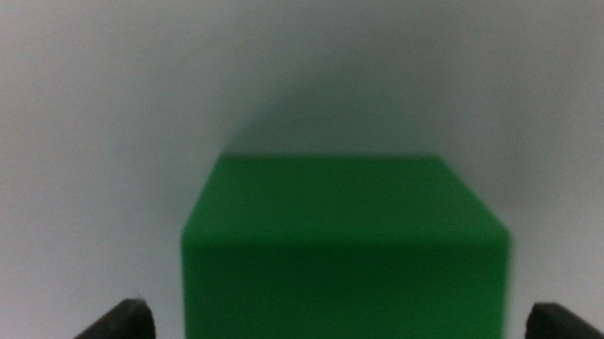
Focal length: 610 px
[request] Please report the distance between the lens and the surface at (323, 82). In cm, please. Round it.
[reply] Close to 14 centimetres.
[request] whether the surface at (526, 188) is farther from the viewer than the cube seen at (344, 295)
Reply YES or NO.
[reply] YES.
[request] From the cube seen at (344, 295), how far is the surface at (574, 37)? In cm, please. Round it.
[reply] I'd say 8 centimetres.
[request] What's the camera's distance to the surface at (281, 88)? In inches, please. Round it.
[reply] Roughly 6 inches.
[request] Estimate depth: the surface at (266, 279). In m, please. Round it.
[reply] Looks like 0.11 metres.
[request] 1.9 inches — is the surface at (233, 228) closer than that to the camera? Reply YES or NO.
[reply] NO.
